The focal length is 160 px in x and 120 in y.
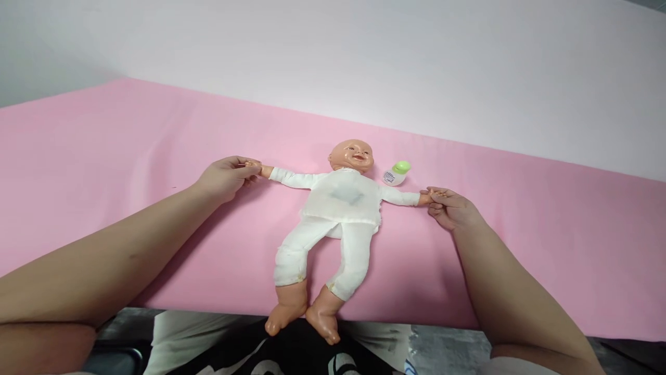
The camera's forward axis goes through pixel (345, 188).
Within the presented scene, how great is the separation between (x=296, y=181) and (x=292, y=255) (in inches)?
8.51

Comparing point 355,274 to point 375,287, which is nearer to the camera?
point 355,274

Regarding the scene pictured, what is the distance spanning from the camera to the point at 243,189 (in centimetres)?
37.5

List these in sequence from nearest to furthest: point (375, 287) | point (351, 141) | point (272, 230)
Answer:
1. point (375, 287)
2. point (272, 230)
3. point (351, 141)

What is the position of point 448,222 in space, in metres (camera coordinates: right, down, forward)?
(0.242, 0.107, 0.381)

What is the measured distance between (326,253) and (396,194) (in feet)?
0.787

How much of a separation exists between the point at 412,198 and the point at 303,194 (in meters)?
0.270

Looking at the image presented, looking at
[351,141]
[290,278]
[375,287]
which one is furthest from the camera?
[351,141]

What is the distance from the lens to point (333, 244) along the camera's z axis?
32.1 cm

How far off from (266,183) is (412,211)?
1.256ft

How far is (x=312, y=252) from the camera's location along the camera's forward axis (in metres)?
0.310

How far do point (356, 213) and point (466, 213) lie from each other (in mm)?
236

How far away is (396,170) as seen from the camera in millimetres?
420

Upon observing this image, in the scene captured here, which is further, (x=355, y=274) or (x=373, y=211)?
(x=373, y=211)

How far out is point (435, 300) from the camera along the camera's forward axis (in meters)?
0.290

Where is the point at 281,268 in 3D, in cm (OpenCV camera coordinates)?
(-9.7, 15.9, 24.4)

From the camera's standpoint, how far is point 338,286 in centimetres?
24.1

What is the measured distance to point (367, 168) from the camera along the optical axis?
1.275 feet

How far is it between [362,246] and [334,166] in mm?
253

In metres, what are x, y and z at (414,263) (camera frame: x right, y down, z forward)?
(0.140, 0.201, 0.329)

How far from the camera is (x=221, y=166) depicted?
0.319 meters

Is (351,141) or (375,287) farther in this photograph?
(351,141)

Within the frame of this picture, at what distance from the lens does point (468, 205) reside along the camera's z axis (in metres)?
0.344
